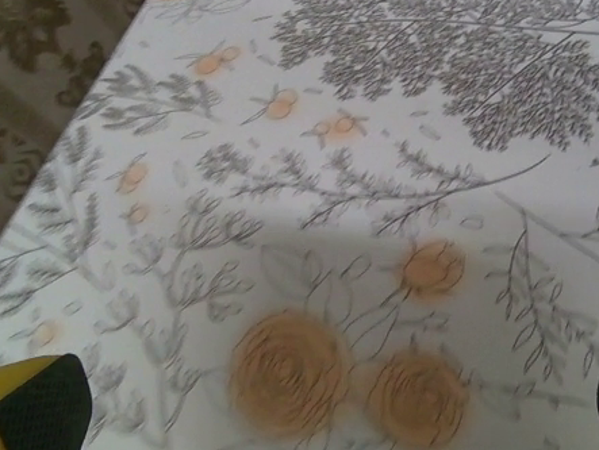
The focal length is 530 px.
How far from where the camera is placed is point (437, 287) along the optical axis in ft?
0.542

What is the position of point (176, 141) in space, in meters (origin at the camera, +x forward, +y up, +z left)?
(0.225, 0.036, 0.052)

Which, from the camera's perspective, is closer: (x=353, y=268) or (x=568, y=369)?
(x=568, y=369)

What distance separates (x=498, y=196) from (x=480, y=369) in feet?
0.184

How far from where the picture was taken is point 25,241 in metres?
0.227

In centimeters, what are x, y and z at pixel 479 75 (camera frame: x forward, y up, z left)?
(19.2, 5.7, -6.8)

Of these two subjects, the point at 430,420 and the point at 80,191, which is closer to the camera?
the point at 430,420

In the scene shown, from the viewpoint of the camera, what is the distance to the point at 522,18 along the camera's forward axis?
7.73 inches

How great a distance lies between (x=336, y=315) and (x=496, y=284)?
51mm

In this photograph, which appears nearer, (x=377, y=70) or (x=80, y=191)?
(x=377, y=70)

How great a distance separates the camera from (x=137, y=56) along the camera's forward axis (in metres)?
0.256

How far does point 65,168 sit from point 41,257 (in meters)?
0.042

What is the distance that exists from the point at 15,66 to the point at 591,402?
309mm

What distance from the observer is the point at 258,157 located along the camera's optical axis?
0.683ft

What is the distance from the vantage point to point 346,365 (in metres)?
0.164

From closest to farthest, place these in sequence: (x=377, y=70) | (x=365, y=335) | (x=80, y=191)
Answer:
(x=365, y=335) < (x=377, y=70) < (x=80, y=191)

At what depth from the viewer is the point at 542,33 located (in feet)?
0.626

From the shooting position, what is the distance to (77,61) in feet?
1.057

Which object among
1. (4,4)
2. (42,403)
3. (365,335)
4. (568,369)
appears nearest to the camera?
(42,403)

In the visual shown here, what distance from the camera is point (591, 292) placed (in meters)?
0.150

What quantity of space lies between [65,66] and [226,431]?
246mm

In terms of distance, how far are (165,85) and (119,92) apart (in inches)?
0.97

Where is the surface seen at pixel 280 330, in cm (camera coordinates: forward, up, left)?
(17.6, -3.4, 0.6)
